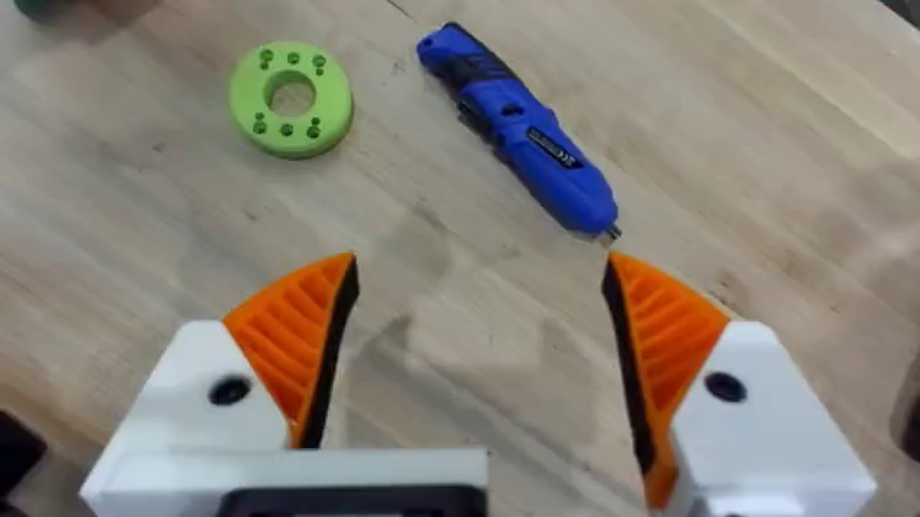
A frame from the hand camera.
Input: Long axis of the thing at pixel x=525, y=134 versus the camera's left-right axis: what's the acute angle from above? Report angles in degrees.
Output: 51
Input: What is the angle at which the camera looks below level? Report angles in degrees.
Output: 79
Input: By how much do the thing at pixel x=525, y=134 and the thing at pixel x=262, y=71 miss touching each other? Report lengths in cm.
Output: 6
